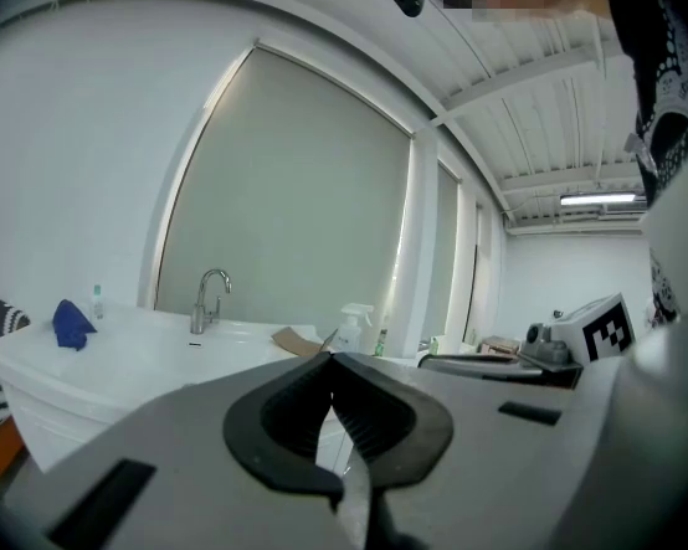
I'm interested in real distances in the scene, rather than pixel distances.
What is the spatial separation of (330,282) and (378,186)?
2.735 feet

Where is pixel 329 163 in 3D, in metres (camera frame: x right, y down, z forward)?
(-0.086, -0.730, 1.100)

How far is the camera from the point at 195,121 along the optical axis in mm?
554

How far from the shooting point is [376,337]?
1.478 meters

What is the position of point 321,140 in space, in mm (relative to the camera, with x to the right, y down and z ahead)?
(-140, -878, 1048)

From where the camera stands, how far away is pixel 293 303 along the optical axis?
3.428 feet

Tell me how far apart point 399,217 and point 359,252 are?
53.8 centimetres

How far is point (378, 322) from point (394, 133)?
169.7 cm

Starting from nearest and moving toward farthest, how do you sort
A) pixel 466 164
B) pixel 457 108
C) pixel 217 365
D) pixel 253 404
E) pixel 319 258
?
pixel 253 404 < pixel 217 365 < pixel 319 258 < pixel 457 108 < pixel 466 164

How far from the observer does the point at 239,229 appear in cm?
83.8

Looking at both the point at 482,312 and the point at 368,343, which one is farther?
the point at 482,312

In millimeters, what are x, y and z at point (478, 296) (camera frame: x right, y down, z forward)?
(2081, 350, 2593)

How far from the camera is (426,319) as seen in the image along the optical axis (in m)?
1.849

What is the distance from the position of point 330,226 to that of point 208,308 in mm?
835

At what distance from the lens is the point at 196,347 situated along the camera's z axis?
1.710ft

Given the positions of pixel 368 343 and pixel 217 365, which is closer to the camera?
pixel 217 365

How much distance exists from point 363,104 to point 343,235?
1188mm

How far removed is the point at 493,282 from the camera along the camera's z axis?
2.657 m

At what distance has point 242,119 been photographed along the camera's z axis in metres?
0.762

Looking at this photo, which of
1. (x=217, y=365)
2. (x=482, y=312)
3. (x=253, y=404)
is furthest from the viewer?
(x=482, y=312)

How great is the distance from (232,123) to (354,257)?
1.117 m

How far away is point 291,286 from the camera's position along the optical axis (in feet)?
3.373
